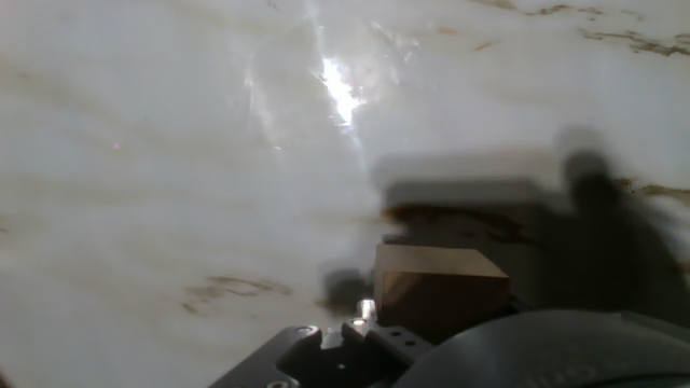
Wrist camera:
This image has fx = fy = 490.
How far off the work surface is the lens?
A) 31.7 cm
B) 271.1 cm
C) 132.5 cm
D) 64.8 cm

A) 31.7 cm

